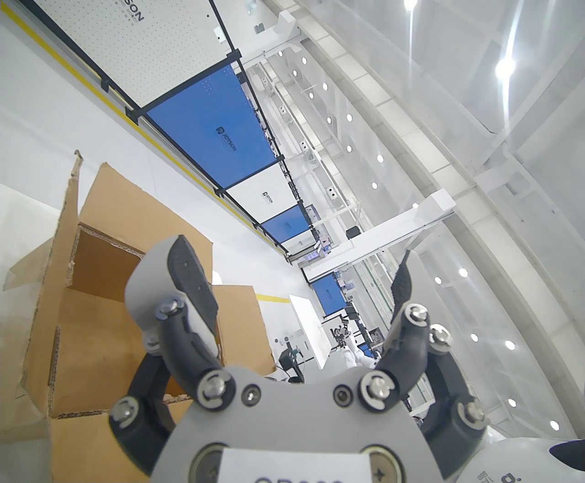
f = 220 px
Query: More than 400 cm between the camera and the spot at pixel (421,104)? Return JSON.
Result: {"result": true}
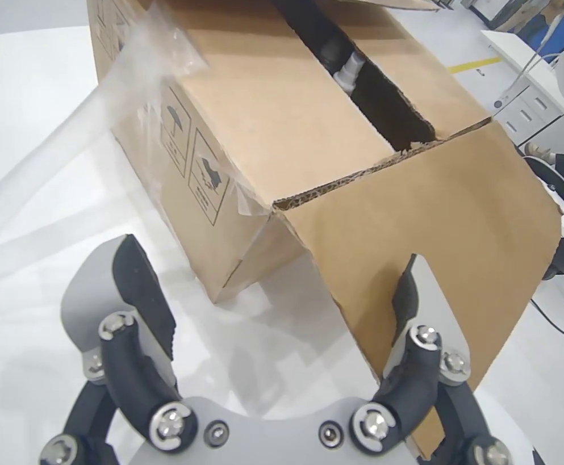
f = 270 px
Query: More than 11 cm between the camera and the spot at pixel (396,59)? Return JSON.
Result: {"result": true}
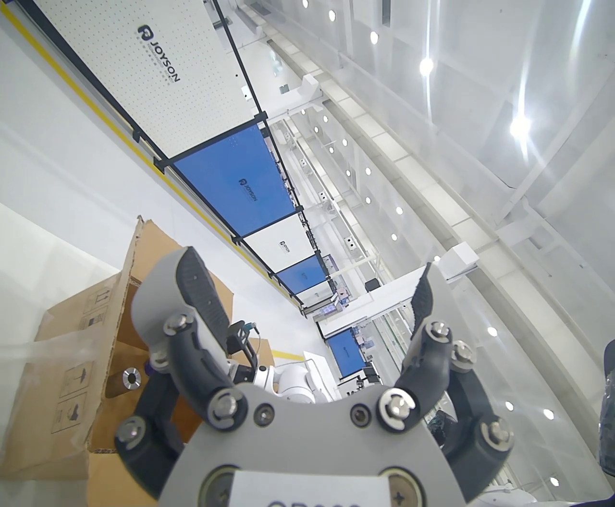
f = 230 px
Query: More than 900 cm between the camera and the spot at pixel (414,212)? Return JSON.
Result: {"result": false}
